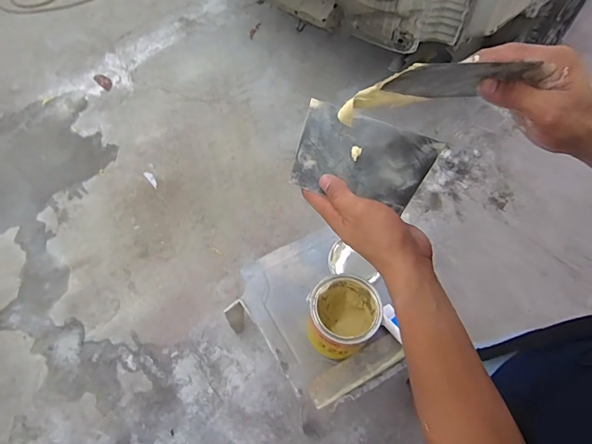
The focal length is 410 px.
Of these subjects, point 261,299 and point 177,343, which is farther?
point 177,343

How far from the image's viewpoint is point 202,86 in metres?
2.161

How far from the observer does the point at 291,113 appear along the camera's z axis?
204.3cm

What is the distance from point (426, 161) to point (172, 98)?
1.972 meters

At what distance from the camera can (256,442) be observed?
133.1 cm

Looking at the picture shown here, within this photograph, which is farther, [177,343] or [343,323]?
[177,343]

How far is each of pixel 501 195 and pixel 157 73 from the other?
1.815 metres

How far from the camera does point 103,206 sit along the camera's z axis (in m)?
1.831

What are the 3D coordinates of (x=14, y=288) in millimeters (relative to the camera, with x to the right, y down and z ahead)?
(-1096, 259, 1615)

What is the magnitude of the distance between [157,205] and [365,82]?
49.41 inches

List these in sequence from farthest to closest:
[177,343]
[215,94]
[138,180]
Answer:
[215,94] → [138,180] → [177,343]

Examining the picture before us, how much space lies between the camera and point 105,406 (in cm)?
140.0

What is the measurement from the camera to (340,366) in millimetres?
1002

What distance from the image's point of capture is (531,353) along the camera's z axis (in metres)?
0.494

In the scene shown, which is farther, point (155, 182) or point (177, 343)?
point (155, 182)

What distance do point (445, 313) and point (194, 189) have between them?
5.331 ft

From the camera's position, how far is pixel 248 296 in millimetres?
1085

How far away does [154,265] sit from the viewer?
64.22 inches

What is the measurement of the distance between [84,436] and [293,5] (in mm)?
1710

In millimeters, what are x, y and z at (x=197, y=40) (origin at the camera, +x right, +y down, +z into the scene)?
(-558, -1025, 2340)

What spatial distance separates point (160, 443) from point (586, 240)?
1.744 m

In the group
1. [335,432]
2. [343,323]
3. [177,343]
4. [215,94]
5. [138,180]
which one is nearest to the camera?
[343,323]

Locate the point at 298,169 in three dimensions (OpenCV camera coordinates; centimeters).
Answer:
(0.3, -5.4, 42.5)
